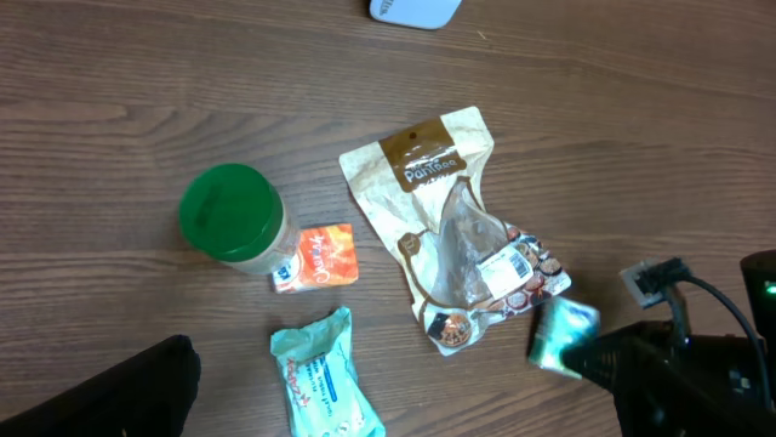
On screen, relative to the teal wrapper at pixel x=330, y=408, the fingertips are higher.
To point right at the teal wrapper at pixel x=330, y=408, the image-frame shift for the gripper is down.
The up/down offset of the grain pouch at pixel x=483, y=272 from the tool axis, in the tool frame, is 6 inches down.
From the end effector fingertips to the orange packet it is 10 inches.
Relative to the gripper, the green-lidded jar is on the left.
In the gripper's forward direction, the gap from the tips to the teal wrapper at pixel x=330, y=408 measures 6 inches.
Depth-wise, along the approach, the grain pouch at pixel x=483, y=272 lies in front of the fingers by 10 inches.
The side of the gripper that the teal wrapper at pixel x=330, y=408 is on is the left.
